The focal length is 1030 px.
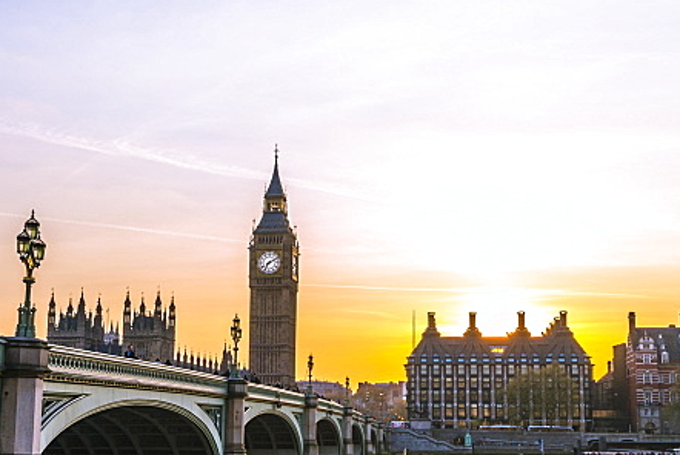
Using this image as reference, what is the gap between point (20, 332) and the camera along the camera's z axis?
2295 cm

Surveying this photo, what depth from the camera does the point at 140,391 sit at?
101 feet

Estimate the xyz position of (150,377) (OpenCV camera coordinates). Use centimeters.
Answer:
(-595, 474, 3209)

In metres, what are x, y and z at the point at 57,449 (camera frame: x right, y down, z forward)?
(-11.14, 8.82, 40.30)

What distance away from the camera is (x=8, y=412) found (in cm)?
2188

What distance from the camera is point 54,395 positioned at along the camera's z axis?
24.6m

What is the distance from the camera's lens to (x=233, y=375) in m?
41.3

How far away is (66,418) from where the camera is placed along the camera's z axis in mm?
25020

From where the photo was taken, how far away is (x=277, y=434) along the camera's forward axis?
59298 mm

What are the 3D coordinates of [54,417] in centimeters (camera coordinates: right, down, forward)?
(-682, 457, 2445)

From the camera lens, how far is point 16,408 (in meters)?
21.9

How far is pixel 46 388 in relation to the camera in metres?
24.3
